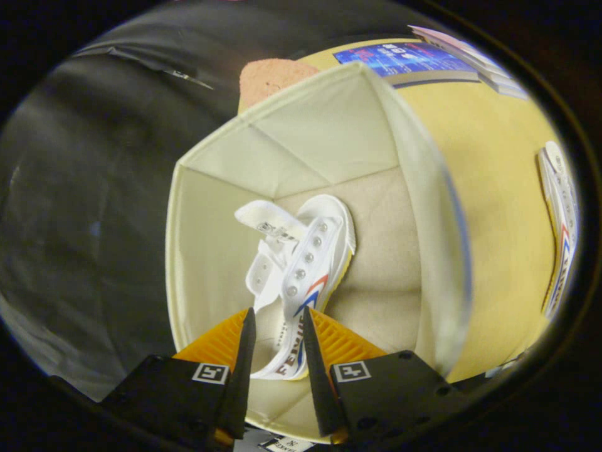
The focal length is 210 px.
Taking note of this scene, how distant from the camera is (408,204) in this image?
21.0 centimetres

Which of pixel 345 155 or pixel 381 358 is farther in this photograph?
pixel 345 155

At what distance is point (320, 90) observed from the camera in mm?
97

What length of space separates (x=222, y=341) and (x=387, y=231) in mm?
204

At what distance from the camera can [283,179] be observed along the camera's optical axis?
0.227m

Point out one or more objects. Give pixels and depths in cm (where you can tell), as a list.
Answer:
- matt cream fabric storage box [227, 207]: 21.0 cm
- open box [202, 207]: 18.4 cm
- table [497, 188]
- white canvas shoe [308, 264]

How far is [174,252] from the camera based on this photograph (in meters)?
0.153

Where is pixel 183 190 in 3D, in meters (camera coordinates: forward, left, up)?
(0.167, 0.108, 0.039)

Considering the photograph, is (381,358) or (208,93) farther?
(208,93)

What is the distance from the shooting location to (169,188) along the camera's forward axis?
1.295ft

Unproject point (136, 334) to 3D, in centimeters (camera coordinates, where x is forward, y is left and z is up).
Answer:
(27.2, 34.9, -26.6)

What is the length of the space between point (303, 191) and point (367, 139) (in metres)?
0.133

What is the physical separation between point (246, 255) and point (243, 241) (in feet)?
0.060

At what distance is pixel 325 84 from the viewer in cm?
9.2

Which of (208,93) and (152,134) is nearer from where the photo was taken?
(152,134)

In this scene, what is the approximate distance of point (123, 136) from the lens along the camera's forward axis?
0.939 feet

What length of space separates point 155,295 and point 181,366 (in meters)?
0.405

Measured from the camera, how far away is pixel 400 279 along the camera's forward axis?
0.207 meters
